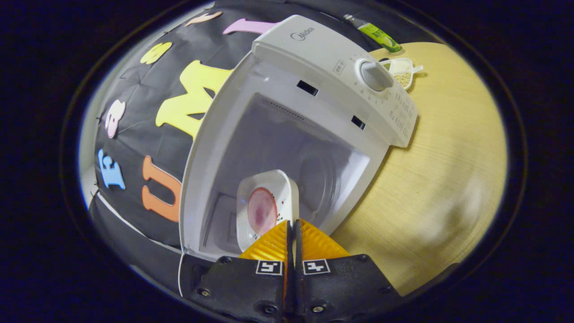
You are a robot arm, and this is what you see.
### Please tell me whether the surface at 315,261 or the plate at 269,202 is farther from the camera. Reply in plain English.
Given the surface at 315,261 and the plate at 269,202, the farther one from the lens is the plate at 269,202.

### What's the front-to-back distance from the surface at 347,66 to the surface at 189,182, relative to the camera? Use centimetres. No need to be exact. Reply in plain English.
Measured from the camera, the surface at 189,182 sits behind the surface at 347,66 by 3 centimetres.

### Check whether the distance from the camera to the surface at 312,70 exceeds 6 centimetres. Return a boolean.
True

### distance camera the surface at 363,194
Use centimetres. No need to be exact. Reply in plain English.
Measured from the camera, the surface at 363,194 is 22 centimetres away.

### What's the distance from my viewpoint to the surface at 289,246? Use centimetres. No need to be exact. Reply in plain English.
From where the picture was taken, the surface at 289,246 is about 9 centimetres away.

